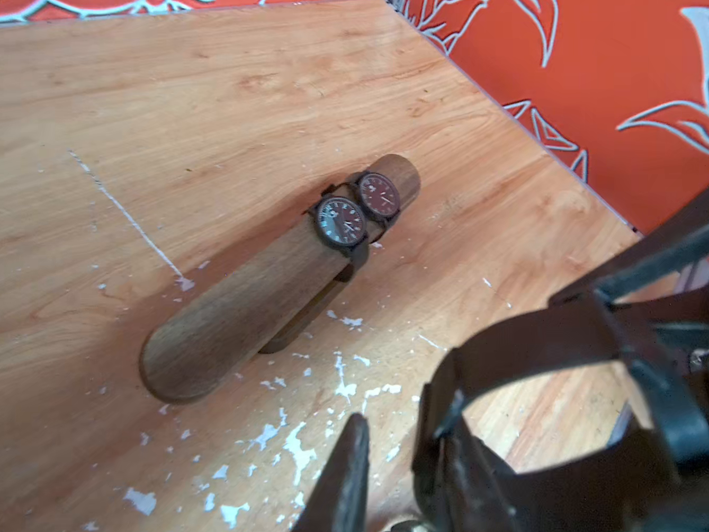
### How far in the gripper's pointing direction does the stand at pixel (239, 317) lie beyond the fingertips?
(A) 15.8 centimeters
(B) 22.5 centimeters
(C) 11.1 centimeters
(C)

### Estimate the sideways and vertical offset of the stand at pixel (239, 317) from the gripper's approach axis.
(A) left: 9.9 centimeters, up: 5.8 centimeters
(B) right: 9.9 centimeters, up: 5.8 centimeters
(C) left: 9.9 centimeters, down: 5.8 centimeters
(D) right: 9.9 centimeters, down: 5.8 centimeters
(C)

